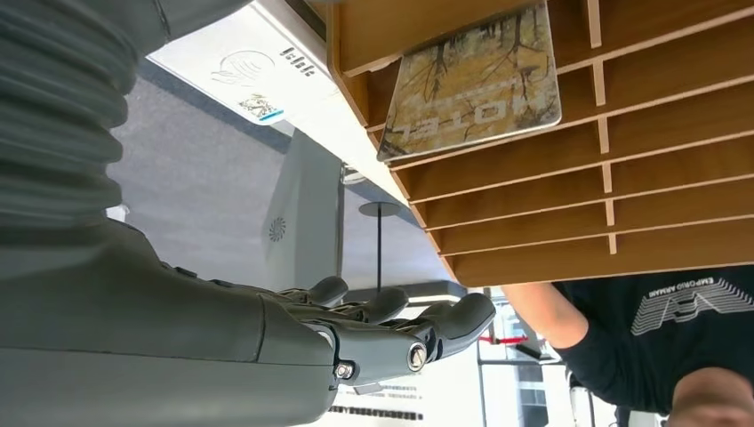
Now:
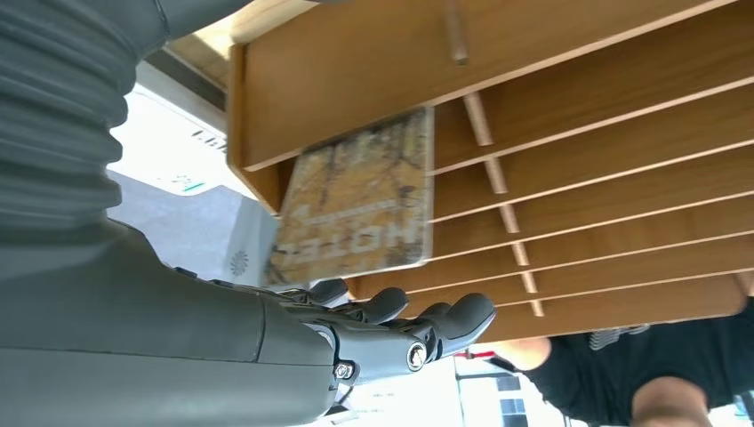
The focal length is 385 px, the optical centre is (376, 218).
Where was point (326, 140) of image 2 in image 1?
[432, 40]
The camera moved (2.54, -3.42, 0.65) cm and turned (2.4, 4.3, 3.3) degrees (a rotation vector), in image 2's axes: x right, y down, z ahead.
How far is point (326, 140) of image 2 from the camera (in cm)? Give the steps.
Match in image 1: (432, 40)
Lens distortion: small
Without the rotation = (432, 40) rotated by (-2.4, -4.3, -3.3) degrees = (392, 58)
Shift in y = 58 - 140 = -82 px
Pixels from centre = 58 - 218 = -160 px
Depth = (focal length · move down - pixels from centre · move ahead) / shift = (385 · (-3.42) - (-160) · 0.65) / (-82) = (-1316.7 - (-104)) / (-82) = -1212.7 / (-82) = 14.8 cm
